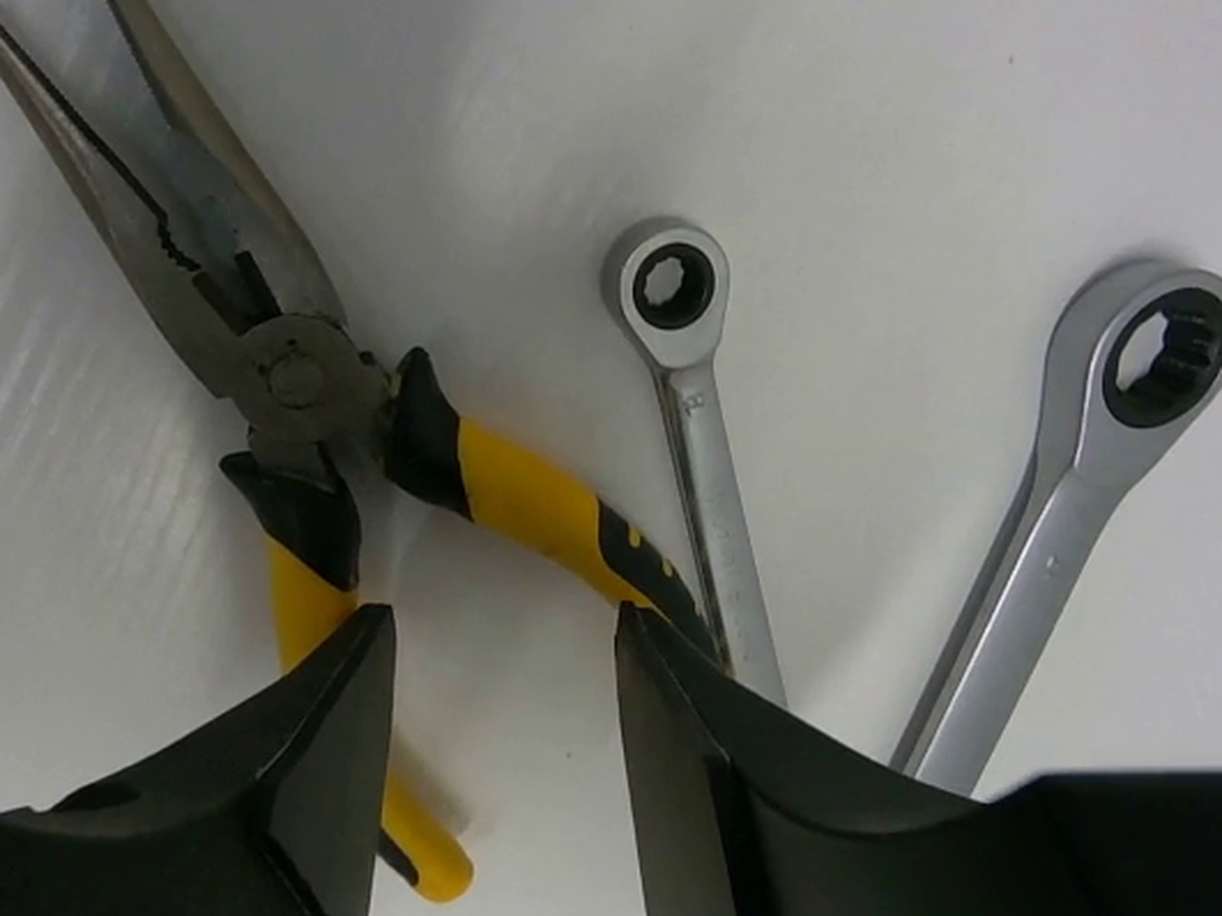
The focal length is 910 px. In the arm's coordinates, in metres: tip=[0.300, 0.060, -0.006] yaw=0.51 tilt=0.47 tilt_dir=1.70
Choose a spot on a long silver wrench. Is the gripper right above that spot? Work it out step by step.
Long silver wrench: pixel (1108, 426)
Spot straight below the gripper: (488, 594)
Offset right in the image ≈ 0.114 m
Offset up in the image ≈ 0.025 m
Image right, in the arm's axes = (cos(yaw), sin(yaw)) = (cos(0.51), sin(0.51)) = (0.873, 0.488)
Image up, in the arm's axes = (-sin(yaw), cos(yaw)) = (-0.488, 0.873)
Move = offset right · image right + offset up · image up = 0.114 · (0.873, 0.488) + 0.025 · (-0.488, 0.873) = (0.087, 0.077) m
New position = tip + move = (0.300, 0.060) + (0.087, 0.077) = (0.387, 0.137) m
Distance to move = √(0.087² + 0.077²) = 0.116 m
Lined up (within 0.02 m)? 0.116 ≥ 0.02, so no
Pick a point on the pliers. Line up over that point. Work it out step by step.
Pliers: pixel (212, 249)
Spot straight below the gripper: (488, 594)
Offset right in the image ≈ -0.038 m
Offset up in the image ≈ 0.061 m
Image right, in the arm's axes = (cos(yaw), sin(yaw)) = (cos(0.51), sin(0.51)) = (0.873, 0.488)
Image up, in the arm's axes = (-sin(yaw), cos(yaw)) = (-0.488, 0.873)
Move = offset right · image right + offset up · image up = -0.038 · (0.873, 0.488) + 0.061 · (-0.488, 0.873) = (-0.063, 0.035) m
New position = tip + move = (0.300, 0.060) + (-0.063, 0.035) = (0.237, 0.095) m
Distance to move = √((-0.063)² + 0.035²) = 0.072 m
Lined up to begin with (within 0.02 m)? 0.072 ≥ 0.02, so no
